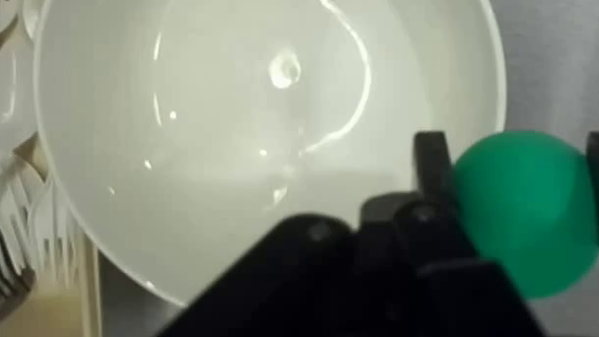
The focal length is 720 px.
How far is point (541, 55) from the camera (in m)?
0.326
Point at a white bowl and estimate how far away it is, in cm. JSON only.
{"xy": [270, 35], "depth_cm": 32.8}
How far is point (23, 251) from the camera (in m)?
0.352
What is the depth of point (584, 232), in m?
0.163
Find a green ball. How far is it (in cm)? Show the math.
Pixel: (519, 175)
Endpoints: (509, 131), (550, 295)
Apparent span = √((550 − 509)² + (295 − 131)²) = 169 px
Physical span ≈ 3.9 cm
Depth = focal length × physical span / apparent span = 720 × 3.9 / 169 = 16.6 cm
